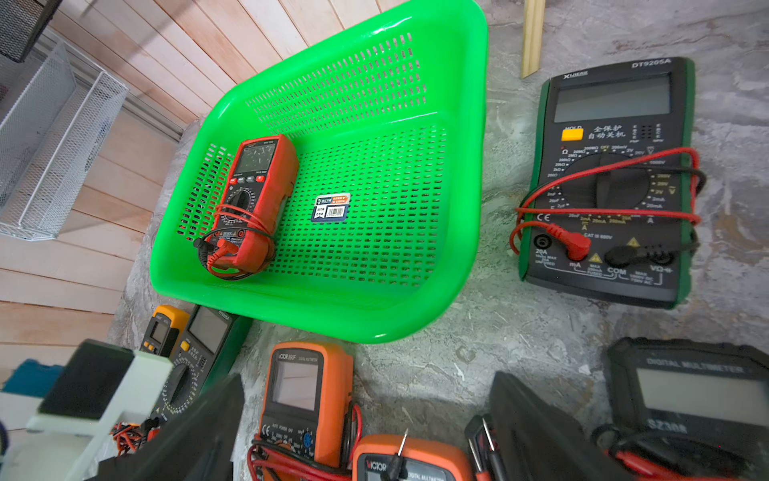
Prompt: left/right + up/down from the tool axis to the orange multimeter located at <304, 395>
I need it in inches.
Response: Left 2.1in; down 4.7in

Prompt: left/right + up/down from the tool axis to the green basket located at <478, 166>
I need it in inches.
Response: Right 2.5in; up 2.0in

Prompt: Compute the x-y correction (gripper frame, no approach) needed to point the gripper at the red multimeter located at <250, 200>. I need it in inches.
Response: Left 5.9in; down 0.9in

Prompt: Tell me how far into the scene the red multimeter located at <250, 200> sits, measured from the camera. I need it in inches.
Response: 13.1in

